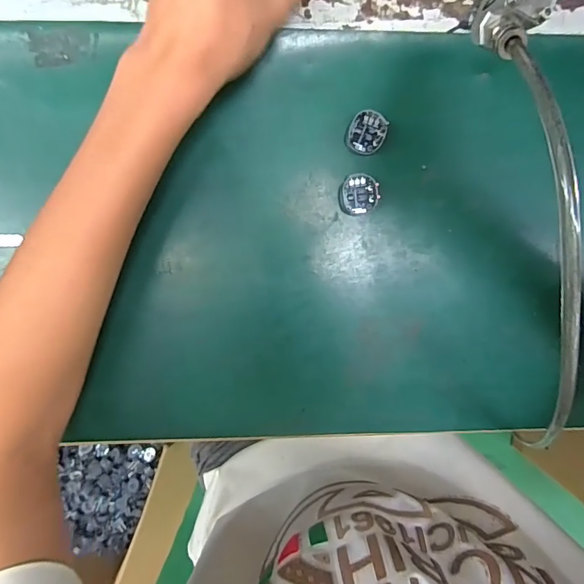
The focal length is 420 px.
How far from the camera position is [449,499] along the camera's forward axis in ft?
1.13

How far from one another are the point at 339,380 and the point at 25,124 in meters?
0.29

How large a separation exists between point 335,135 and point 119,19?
16.4 cm

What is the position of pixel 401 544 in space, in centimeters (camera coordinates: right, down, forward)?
(7.1, 16.4, 27.1)

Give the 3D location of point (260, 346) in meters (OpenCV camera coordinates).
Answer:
(-0.024, 0.041, 0.318)

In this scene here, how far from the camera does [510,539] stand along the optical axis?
0.29 m

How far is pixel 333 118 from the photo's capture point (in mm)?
296

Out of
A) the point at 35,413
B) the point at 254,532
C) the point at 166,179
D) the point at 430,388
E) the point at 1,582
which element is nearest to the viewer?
the point at 1,582

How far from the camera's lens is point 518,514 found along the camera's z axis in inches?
11.67

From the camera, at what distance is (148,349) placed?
31.0cm

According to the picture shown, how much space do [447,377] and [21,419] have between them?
0.28 metres

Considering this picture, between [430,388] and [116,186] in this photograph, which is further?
[430,388]

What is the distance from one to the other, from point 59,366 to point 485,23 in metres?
0.28

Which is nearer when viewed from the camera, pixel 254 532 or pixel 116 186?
pixel 116 186

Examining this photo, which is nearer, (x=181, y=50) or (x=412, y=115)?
(x=181, y=50)

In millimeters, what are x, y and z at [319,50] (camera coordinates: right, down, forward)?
(19, -168, 290)

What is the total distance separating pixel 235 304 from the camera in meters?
0.31

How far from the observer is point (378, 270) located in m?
0.31

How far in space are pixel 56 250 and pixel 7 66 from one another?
152mm

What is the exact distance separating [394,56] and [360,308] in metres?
0.18

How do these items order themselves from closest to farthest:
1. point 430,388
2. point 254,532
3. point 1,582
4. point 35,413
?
point 1,582, point 35,413, point 430,388, point 254,532

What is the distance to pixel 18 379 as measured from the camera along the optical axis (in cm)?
22.5

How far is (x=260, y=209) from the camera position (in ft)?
0.99
